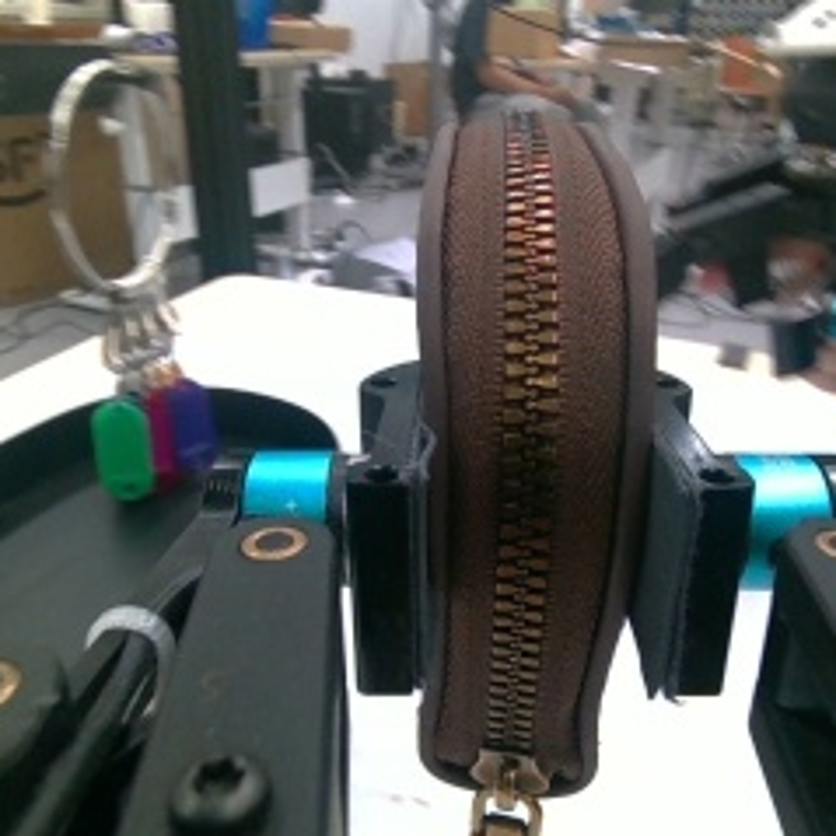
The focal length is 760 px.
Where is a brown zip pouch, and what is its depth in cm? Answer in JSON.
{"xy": [536, 232], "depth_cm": 8.4}
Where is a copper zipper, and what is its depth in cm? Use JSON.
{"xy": [508, 778], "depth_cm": 9.9}
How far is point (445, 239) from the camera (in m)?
0.09
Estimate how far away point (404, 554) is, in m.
0.08
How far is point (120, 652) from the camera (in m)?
0.07
